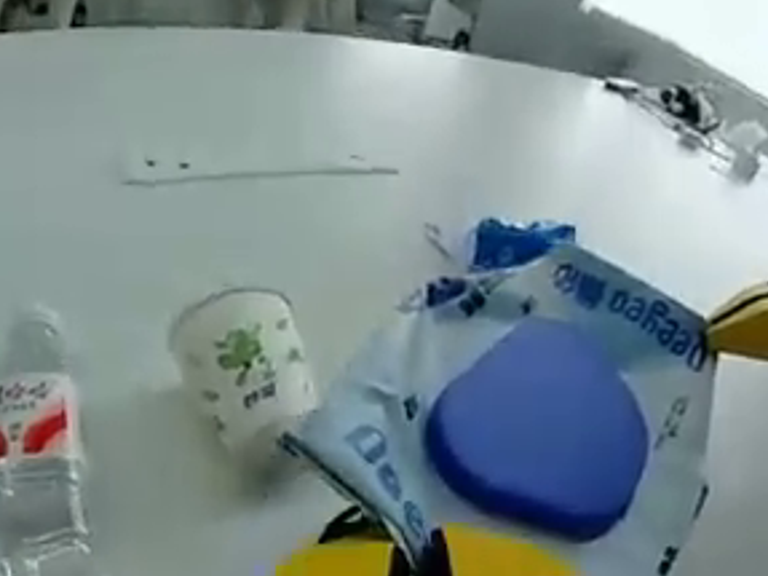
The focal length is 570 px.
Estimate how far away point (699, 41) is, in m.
2.220
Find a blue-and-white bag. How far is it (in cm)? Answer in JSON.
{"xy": [525, 421], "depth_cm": 16.8}
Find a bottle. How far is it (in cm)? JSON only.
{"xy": [36, 475], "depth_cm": 17.9}
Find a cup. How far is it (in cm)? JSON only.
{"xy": [242, 368], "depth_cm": 25.9}
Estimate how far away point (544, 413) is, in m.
0.174
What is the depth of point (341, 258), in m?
0.453
